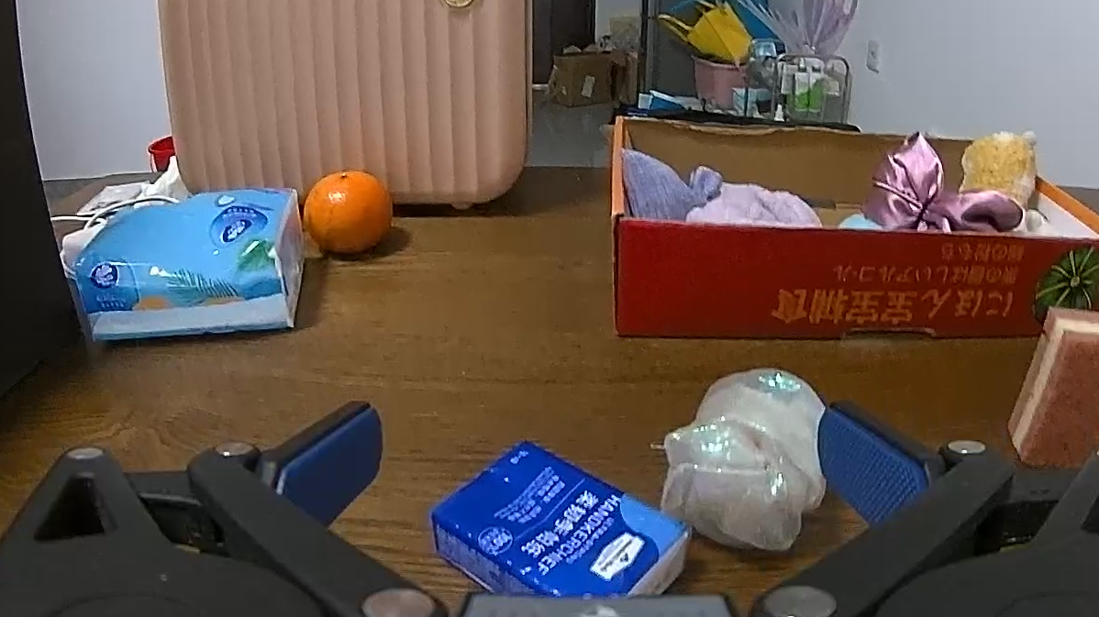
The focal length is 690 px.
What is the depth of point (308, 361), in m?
0.346
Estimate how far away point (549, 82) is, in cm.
447.0
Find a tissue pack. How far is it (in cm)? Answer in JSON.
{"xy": [210, 260], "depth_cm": 34.5}
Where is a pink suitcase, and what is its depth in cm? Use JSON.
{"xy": [358, 33], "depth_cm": 47.3}
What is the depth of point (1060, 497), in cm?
7.8
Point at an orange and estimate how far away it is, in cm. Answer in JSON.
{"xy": [348, 207], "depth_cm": 44.9}
